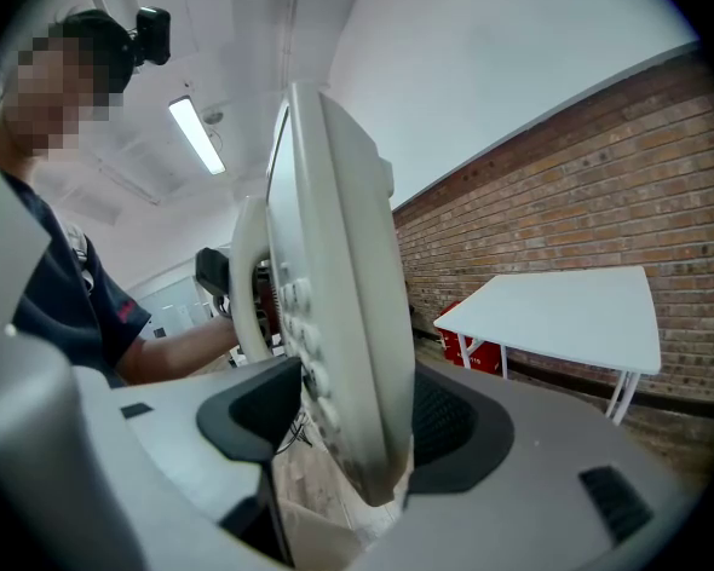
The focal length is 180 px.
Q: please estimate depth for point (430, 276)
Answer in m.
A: The camera is 1.61 m from point (430, 276).
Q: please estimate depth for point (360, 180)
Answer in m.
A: The camera is 0.07 m from point (360, 180).
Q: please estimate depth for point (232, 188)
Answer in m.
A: The camera is 2.54 m from point (232, 188).
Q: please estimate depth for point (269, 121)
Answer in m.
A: The camera is 1.73 m from point (269, 121).
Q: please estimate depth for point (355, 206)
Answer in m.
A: The camera is 0.07 m from point (355, 206).
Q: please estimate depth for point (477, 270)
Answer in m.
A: The camera is 1.12 m from point (477, 270).
